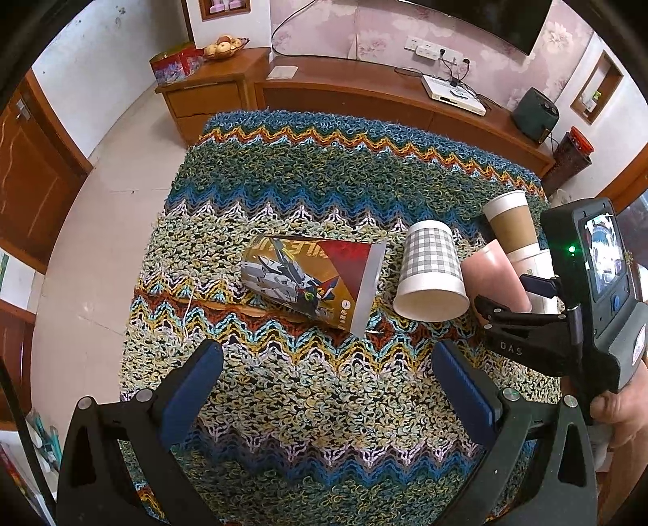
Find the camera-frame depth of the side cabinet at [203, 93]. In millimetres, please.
807
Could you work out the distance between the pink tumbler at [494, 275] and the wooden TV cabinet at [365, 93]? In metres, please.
1.045
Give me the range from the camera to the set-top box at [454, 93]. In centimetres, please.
87.7
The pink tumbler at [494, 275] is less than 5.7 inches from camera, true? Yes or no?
no
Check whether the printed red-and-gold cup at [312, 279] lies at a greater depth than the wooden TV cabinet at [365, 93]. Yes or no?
no
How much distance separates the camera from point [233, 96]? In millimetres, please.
844
